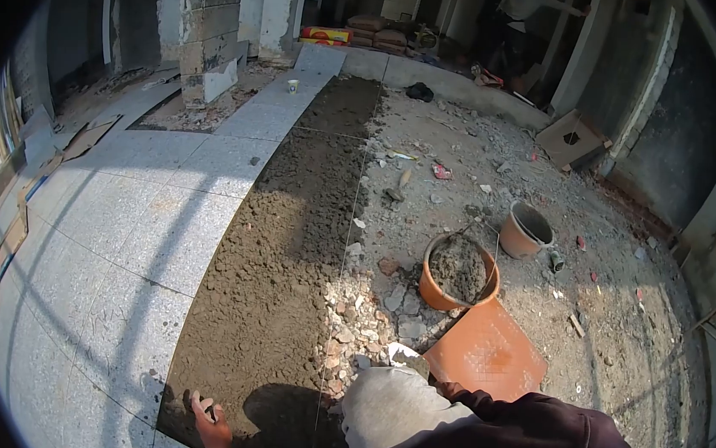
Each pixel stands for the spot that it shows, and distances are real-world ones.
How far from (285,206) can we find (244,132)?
564 millimetres

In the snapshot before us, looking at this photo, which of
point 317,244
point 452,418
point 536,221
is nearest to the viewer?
point 452,418

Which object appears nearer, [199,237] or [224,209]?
[199,237]

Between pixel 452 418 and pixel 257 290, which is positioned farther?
pixel 257 290

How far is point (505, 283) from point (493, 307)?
161mm

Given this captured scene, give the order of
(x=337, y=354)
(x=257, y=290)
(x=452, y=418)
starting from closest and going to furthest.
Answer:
(x=452, y=418) < (x=337, y=354) < (x=257, y=290)

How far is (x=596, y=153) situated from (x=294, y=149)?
2.464 metres

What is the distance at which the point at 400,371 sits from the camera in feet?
0.995

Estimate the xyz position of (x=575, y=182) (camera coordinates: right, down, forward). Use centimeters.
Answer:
(195.2, -39.9, 175.6)

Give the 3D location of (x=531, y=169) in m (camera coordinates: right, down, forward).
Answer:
(1.287, -0.419, 1.621)

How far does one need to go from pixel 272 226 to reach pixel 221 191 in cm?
26.2

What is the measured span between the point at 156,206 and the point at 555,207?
6.966 feet

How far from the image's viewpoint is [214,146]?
1074 millimetres

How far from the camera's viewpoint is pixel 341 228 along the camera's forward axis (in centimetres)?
90.1

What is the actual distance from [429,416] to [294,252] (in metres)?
0.647

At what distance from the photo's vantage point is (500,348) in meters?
0.684

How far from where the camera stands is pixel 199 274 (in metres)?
0.670

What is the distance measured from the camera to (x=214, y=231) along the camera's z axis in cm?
77.7

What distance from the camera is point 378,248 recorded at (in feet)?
3.028

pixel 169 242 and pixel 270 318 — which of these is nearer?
pixel 270 318

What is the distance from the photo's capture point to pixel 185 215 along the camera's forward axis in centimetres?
79.7

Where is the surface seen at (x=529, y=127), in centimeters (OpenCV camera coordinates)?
(185.3, -108.3, 228.2)

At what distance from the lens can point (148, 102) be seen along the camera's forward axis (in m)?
1.363
